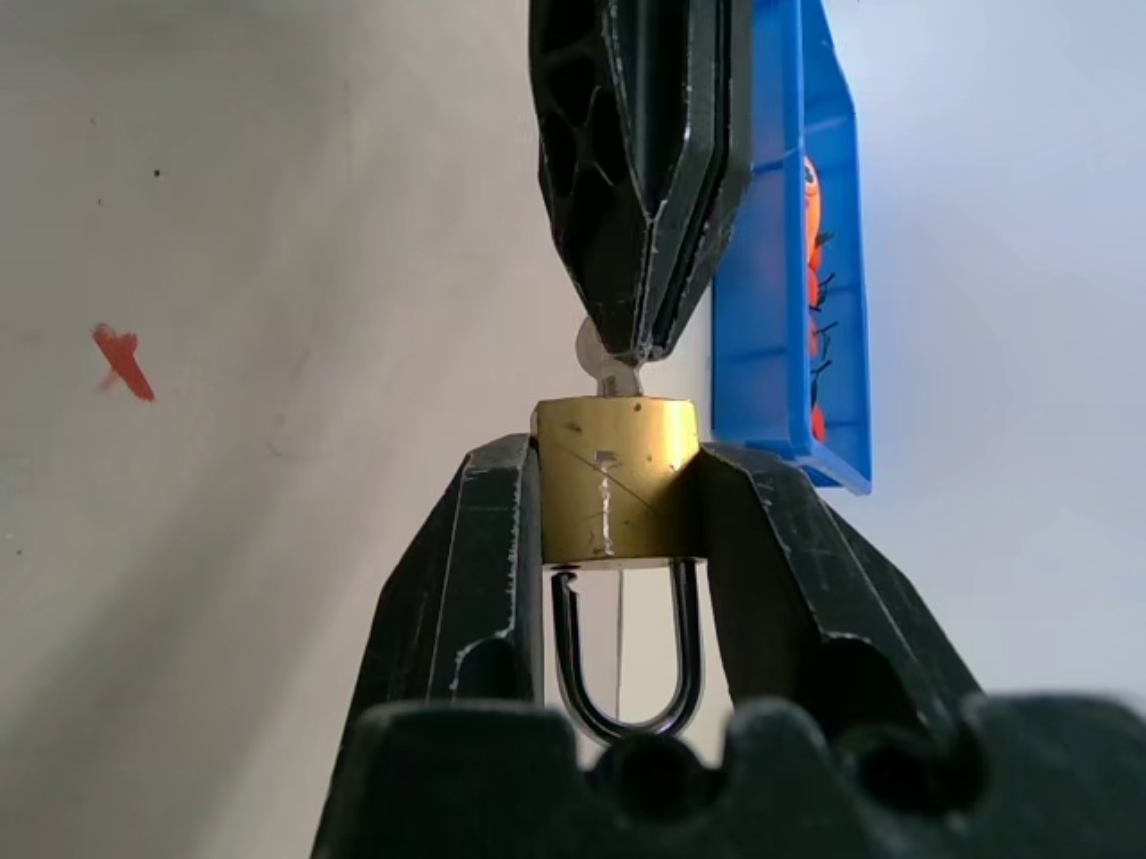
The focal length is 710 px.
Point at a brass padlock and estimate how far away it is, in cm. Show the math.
Pixel: (616, 473)
Opposite edges: (613, 396), (623, 558)
Size in the image = sqrt((623 - 613)^2 + (558 - 396)^2) = 162 px
Real size ≈ 2.3 cm
Depth = focal length * real size / size in the image = 710 * 2.3 / 162 = 10.1 cm
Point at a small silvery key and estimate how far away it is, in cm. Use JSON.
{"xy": [606, 357], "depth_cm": 10.9}
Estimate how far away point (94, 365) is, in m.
0.133
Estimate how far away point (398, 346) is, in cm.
21.0
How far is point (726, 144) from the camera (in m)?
0.104
